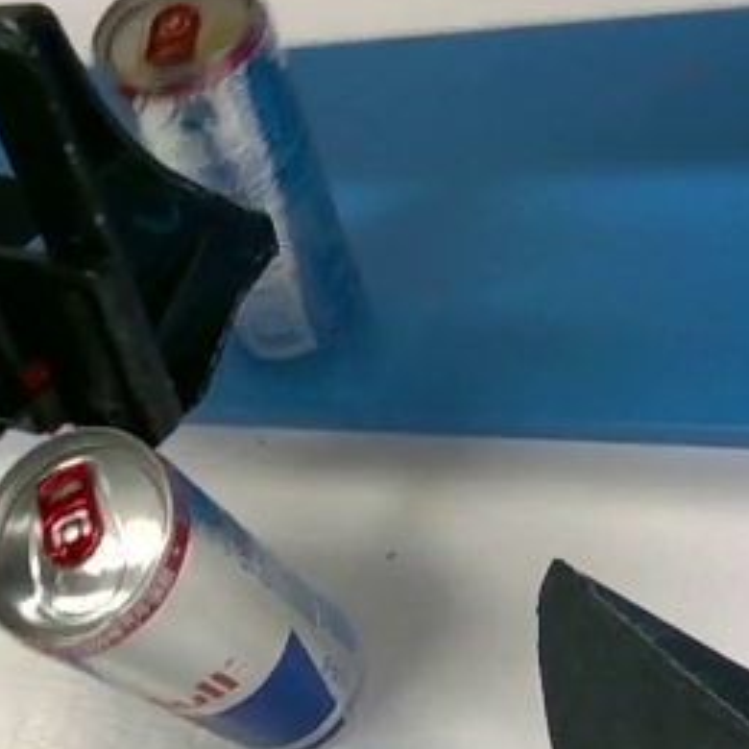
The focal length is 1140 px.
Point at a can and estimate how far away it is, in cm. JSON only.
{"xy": [113, 566], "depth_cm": 24.9}
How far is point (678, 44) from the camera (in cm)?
44.7
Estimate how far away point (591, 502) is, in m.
0.36
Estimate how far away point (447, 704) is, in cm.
34.4
